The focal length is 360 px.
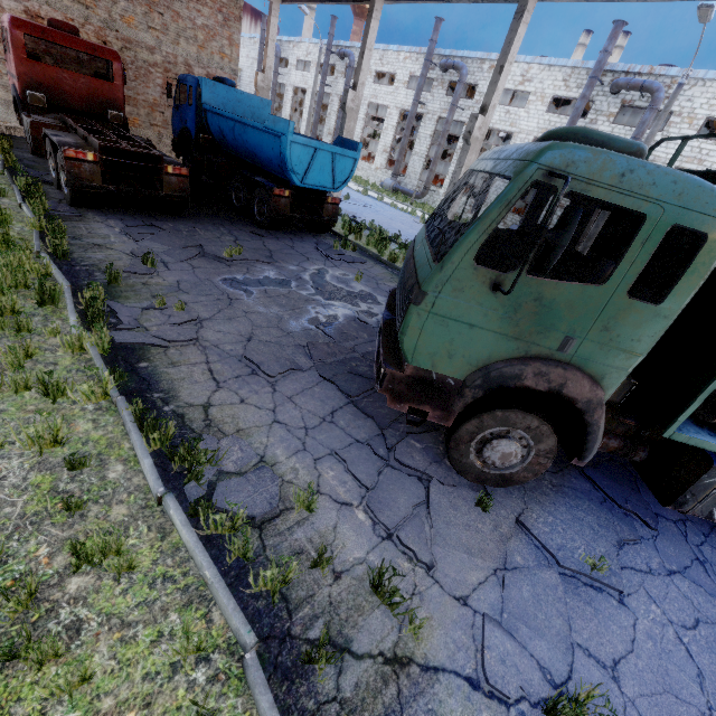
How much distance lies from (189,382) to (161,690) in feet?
10.7

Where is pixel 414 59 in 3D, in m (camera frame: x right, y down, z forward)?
(4.95, -26.14, 31.39)

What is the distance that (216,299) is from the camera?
700cm

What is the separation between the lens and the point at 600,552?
4.11 metres

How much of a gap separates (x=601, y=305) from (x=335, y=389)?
3561 mm

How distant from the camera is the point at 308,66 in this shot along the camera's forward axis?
5219cm

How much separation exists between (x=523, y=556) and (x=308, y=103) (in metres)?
50.1

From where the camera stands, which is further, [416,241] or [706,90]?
[706,90]

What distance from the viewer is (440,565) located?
3.54m

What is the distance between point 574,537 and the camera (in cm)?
420

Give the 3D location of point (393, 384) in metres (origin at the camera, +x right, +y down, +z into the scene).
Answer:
(0.39, 0.29, 3.95)

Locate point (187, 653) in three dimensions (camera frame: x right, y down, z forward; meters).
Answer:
(-1.18, 2.04, 2.47)

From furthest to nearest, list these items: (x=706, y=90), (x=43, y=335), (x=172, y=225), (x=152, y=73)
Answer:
(x=706, y=90) → (x=152, y=73) → (x=172, y=225) → (x=43, y=335)

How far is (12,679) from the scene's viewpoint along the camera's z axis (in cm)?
218

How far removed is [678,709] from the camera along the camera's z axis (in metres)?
3.01

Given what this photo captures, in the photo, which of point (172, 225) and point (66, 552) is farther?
point (172, 225)

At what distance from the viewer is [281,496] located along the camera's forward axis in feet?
12.2

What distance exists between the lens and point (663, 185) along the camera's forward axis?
2.81 m

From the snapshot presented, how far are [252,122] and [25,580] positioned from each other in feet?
40.5

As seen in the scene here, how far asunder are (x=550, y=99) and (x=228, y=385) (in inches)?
1220

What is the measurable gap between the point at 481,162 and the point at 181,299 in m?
5.45

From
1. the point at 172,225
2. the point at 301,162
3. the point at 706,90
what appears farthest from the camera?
the point at 706,90

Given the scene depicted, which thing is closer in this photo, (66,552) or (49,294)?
(66,552)
